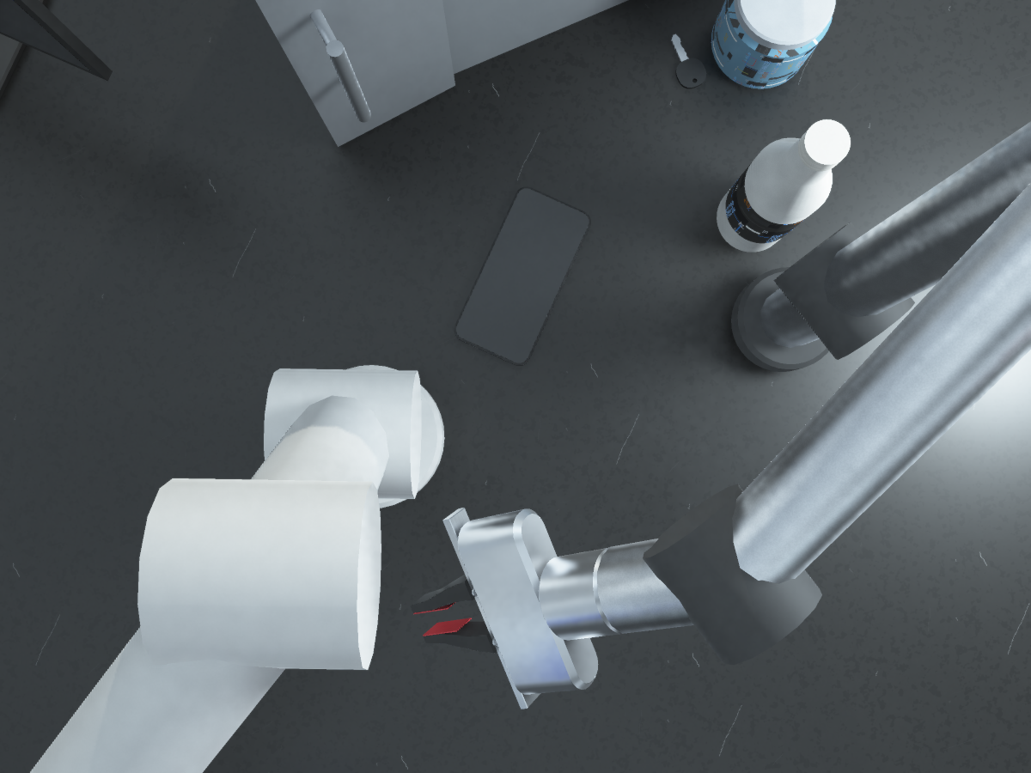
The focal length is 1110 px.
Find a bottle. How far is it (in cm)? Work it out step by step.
Location: (782, 187)
Opposite edges: (757, 156), (813, 212)
Span in the image = sqrt((813 - 757)^2 + (212 - 156)^2) = 79 px
Actual span: about 5.8 cm
Depth = focal length * actual span / span in the image = 1110 * 5.8 / 79 = 81.5 cm
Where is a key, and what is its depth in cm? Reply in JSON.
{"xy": [688, 67], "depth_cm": 96.0}
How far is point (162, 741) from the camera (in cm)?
52.2
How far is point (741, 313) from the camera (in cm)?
91.6
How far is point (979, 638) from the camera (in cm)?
93.4
